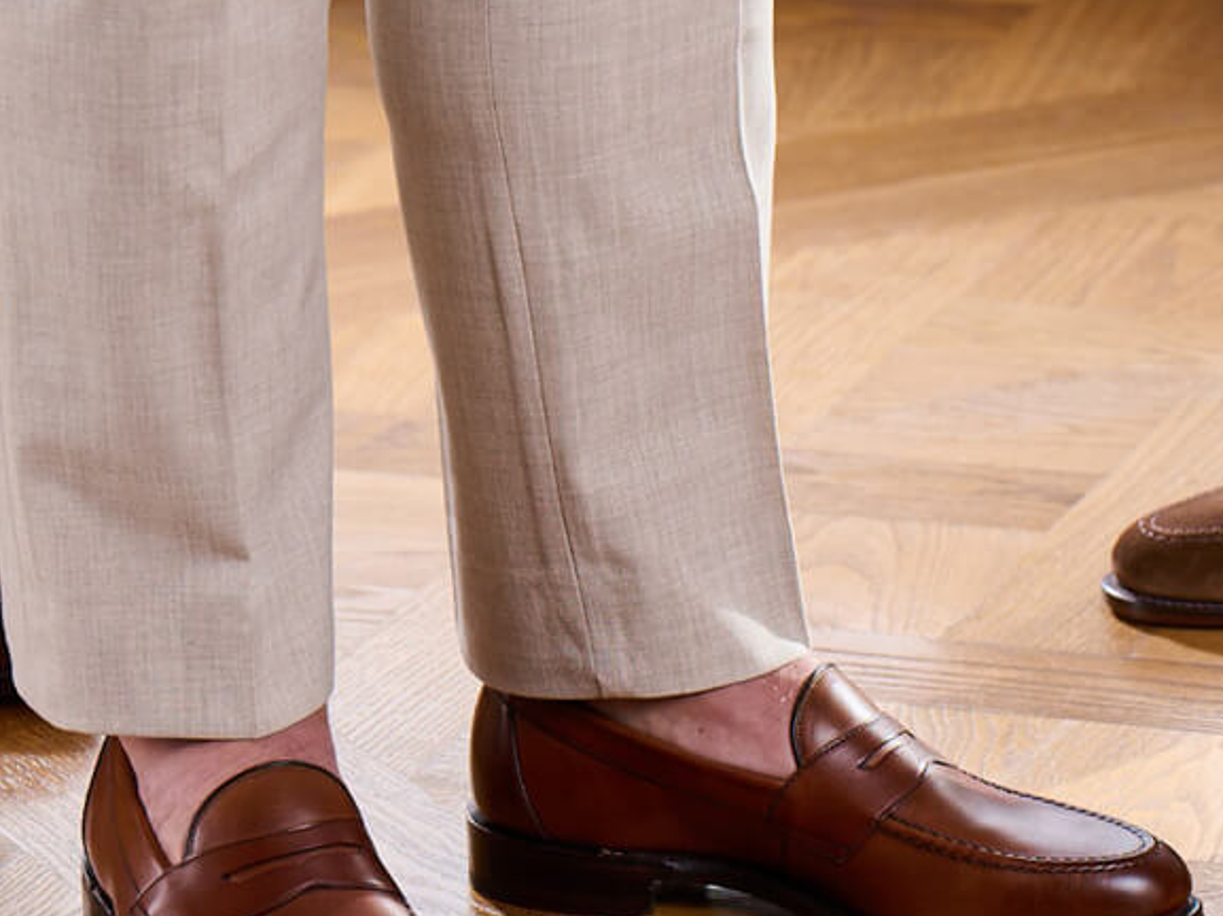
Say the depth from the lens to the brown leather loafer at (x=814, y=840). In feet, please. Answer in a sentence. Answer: The camera sees the brown leather loafer at (x=814, y=840) at a depth of 6.3 ft.
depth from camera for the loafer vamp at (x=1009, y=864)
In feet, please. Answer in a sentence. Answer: The loafer vamp at (x=1009, y=864) is at a depth of 6.2 ft.
